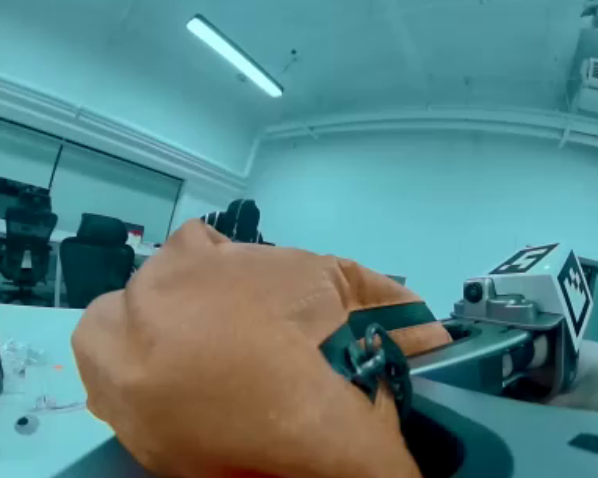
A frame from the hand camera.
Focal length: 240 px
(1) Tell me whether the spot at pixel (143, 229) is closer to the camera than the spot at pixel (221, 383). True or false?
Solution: false
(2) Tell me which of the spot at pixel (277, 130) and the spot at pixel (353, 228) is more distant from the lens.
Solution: The spot at pixel (277, 130) sits farther back.
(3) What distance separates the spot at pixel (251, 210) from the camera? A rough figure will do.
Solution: I'd say 4 ft.
